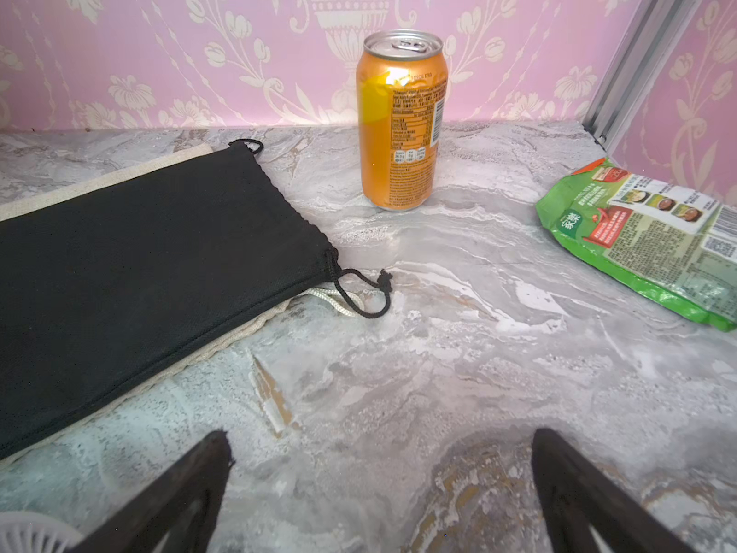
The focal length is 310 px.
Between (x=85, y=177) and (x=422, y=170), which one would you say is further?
(x=85, y=177)

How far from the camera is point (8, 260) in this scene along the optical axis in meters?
0.23

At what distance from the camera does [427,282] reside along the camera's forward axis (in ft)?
0.76

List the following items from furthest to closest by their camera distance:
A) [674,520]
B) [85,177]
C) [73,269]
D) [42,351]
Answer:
[85,177] > [73,269] > [42,351] > [674,520]

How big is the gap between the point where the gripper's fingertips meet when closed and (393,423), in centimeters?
8.3

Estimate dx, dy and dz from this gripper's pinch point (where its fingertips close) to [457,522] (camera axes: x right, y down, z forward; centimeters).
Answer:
(3.9, 5.9, 5.1)

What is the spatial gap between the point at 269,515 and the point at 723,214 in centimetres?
35.5

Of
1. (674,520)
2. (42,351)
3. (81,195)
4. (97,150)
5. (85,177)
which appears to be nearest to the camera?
(674,520)

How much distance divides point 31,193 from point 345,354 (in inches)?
13.99

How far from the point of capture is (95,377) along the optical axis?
16.4 cm

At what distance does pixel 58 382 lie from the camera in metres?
0.16

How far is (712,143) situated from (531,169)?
167 millimetres

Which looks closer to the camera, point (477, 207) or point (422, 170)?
point (422, 170)

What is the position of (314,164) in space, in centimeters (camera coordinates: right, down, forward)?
(-5.7, -11.0, 32.8)

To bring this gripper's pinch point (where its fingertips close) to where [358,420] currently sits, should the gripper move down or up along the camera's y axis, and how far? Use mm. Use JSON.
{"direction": "down", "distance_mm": 26}

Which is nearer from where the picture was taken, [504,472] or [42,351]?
[504,472]

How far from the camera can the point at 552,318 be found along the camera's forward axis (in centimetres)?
21.0

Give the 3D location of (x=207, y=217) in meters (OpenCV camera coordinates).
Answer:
(-0.128, -0.044, 0.251)

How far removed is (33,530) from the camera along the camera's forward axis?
0.15 metres

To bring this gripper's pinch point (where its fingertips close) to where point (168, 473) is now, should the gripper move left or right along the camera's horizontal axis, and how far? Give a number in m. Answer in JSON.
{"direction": "left", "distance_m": 0.050}

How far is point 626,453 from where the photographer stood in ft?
0.53

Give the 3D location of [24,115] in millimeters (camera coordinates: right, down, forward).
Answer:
(-441, -192, 405)

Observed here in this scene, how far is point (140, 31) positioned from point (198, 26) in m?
0.06

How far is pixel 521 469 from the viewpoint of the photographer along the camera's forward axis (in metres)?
0.16

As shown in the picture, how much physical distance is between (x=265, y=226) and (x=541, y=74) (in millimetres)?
376

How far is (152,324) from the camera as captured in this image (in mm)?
186

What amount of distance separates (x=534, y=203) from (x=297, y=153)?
0.811 ft
